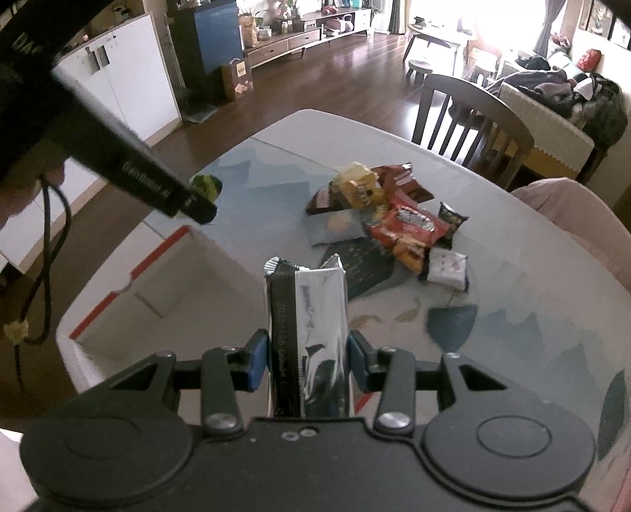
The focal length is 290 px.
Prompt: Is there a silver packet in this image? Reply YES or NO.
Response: YES

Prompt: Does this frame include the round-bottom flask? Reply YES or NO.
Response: NO

